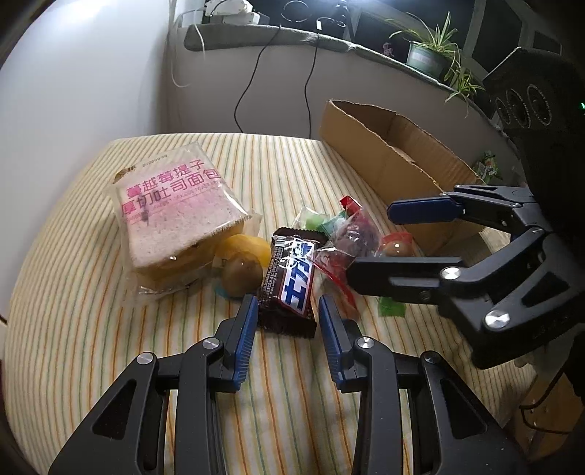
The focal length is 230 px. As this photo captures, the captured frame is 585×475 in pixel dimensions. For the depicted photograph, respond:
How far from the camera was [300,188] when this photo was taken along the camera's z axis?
22.4 centimetres

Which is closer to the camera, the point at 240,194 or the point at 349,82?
the point at 240,194

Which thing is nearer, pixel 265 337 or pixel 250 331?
pixel 250 331

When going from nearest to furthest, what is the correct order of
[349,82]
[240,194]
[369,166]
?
[240,194] → [369,166] → [349,82]

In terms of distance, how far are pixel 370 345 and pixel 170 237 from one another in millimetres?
118

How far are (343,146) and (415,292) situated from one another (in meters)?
0.252

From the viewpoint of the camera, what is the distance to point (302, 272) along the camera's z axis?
138 millimetres

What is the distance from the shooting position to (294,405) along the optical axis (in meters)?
0.099

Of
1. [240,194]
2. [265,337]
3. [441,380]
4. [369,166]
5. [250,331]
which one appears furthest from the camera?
[369,166]

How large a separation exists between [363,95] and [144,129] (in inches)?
22.79

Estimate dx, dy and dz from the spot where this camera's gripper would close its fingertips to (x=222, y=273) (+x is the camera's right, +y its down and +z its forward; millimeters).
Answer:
(-40, -16, 3)

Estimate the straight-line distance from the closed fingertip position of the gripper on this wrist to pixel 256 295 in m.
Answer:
0.020

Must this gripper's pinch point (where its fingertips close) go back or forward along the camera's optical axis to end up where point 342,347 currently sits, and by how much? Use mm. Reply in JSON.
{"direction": "back", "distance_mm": 53}

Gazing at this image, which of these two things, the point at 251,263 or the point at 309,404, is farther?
the point at 251,263

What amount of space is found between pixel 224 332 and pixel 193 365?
2.4cm

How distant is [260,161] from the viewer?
0.245 metres

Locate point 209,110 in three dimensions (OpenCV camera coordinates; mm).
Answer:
(-211, -353, 499)

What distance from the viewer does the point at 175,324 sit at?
0.381ft

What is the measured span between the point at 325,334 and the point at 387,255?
108 mm

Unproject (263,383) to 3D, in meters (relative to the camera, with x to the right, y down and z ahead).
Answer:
(-0.014, 0.076, 0.105)

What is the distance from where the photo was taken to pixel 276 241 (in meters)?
0.160

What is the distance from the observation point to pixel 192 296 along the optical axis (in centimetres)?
13.1

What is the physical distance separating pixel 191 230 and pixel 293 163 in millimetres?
167

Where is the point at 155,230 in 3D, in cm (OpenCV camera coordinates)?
(-8.1, -0.7, 12.0)

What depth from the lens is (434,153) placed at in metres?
0.297

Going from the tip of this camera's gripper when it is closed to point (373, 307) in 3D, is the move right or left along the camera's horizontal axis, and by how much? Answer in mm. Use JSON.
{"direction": "right", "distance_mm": 61}

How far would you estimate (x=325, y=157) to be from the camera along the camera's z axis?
280 millimetres
